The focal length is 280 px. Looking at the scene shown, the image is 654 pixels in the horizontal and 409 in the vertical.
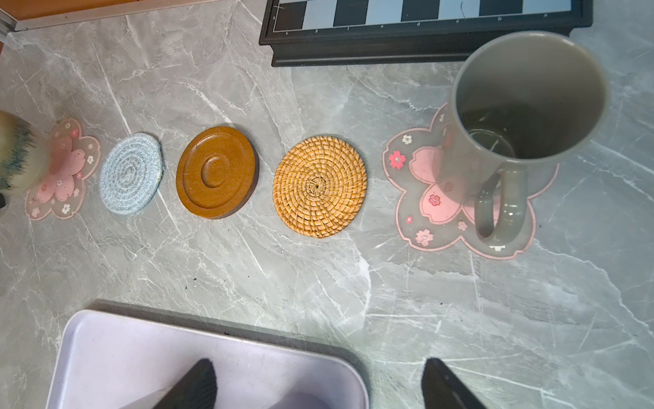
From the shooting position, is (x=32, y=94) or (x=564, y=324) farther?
(x=32, y=94)

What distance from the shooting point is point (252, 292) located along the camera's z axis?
30.7 cm

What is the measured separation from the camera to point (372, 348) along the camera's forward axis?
0.267m

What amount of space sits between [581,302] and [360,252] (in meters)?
0.186

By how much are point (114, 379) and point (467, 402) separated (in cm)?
40.9

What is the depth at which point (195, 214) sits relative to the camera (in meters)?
0.333

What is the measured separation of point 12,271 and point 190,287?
315 millimetres

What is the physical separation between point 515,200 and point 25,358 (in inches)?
23.18

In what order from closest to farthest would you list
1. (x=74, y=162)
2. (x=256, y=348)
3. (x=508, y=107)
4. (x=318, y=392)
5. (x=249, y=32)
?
(x=508, y=107) → (x=318, y=392) → (x=256, y=348) → (x=249, y=32) → (x=74, y=162)

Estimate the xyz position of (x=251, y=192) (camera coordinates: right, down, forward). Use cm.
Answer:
(-9.0, -1.3, 33.0)

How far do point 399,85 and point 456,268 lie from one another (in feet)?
0.628

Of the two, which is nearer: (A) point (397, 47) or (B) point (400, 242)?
(B) point (400, 242)

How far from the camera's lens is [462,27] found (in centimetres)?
27.7

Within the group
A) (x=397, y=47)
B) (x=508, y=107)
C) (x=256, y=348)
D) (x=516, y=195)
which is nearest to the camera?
(x=516, y=195)

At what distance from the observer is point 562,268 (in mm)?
247

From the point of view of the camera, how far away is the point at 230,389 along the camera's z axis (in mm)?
288

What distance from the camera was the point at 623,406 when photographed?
21.9 cm

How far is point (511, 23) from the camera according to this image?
26.7 centimetres

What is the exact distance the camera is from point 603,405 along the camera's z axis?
222 mm

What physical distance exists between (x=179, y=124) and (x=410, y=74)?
30.2 centimetres

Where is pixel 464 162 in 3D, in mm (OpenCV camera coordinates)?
(93, -26, 195)

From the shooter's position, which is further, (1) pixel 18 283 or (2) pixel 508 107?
(1) pixel 18 283

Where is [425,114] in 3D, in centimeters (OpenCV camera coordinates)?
(10.3, -8.9, 30.5)
